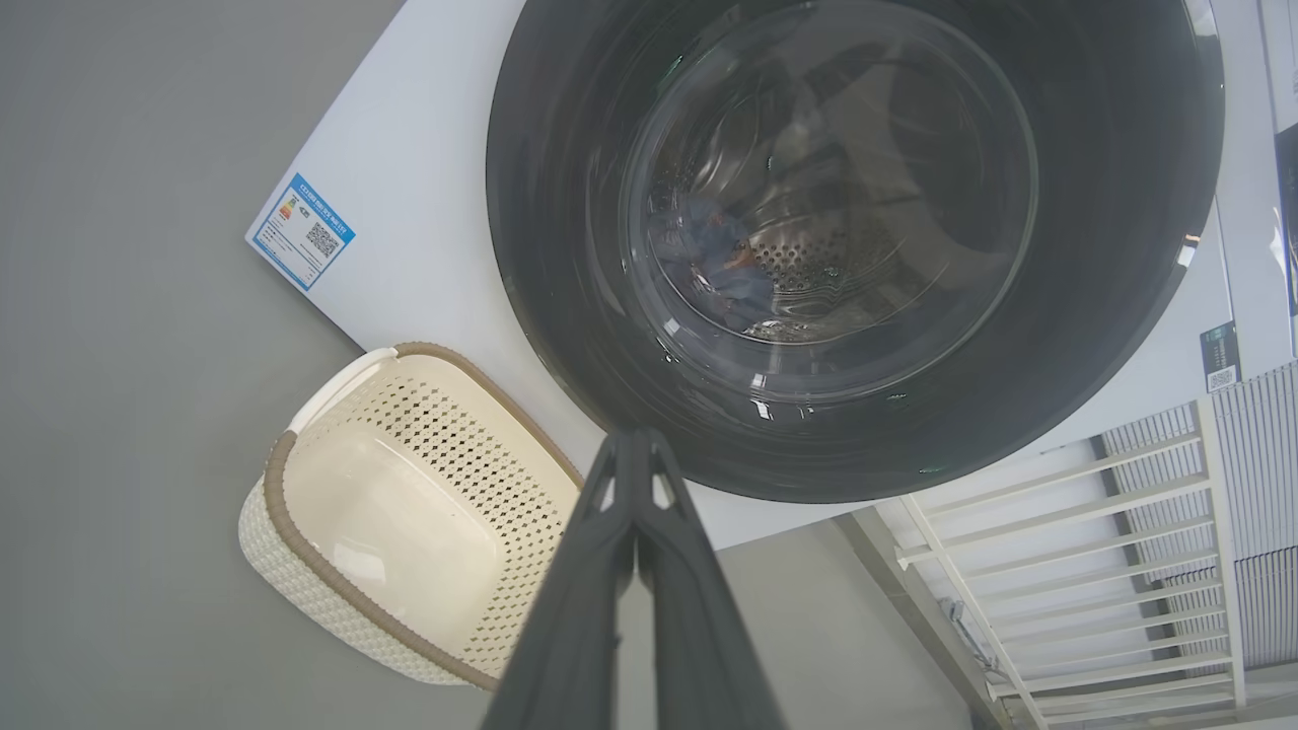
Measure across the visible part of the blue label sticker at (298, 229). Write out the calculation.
Physical size ≈ 6.8 cm
Edge pixels: (275, 206), (331, 262)
Size in the image = √((331 − 275)² + (262 − 206)²) = 79 px
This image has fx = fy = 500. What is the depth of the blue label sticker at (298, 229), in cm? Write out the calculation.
Depth = focal length × physical size ÷ size in the image = 500 × 6.8 ÷ 79 = 43.0 cm
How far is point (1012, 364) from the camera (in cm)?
35.3
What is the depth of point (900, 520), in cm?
156.1
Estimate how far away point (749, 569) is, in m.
1.01
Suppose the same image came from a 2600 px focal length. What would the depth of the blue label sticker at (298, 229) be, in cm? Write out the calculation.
Depth = focal length × physical size ÷ size in the image = 2600 × 6.8 ÷ 79 = 223.8 cm
